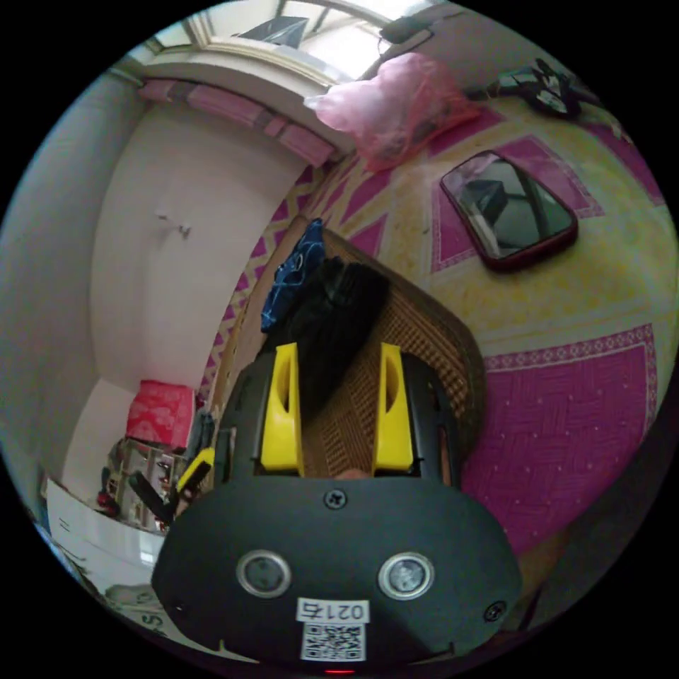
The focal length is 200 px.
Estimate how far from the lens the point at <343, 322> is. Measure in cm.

~25.9cm

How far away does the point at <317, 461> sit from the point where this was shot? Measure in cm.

~24.4cm

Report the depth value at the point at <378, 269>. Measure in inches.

~11.0in

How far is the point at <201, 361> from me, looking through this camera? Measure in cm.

~255.2cm

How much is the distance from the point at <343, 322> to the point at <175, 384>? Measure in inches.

~148.8in

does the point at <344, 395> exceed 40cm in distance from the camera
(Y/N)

N

